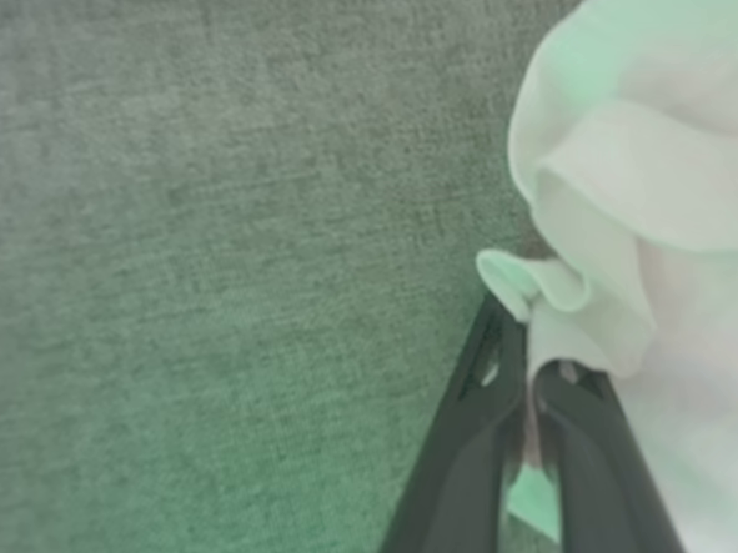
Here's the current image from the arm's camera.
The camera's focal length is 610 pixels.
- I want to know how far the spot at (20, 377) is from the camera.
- 0.120 metres.
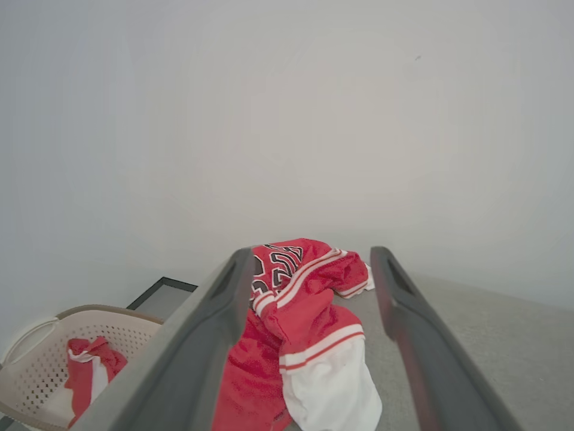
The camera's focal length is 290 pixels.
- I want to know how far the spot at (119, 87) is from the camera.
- 0.657 metres.
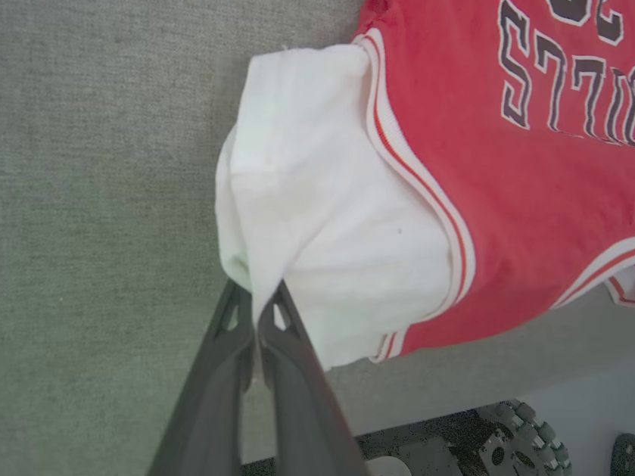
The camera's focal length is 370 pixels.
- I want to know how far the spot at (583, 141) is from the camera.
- 0.244 metres.
